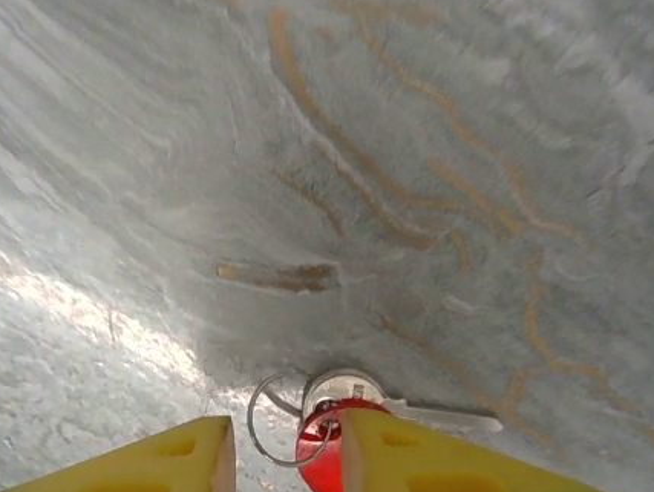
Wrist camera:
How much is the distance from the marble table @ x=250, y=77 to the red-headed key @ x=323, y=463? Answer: 78mm
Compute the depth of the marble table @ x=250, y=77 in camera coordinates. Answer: 110mm
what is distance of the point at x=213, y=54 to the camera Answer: 109mm
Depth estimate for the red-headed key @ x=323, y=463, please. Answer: 124mm
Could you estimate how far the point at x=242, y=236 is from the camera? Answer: 117mm
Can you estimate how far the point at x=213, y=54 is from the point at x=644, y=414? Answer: 110mm
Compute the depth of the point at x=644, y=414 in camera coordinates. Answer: 125mm
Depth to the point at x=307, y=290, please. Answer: 119mm
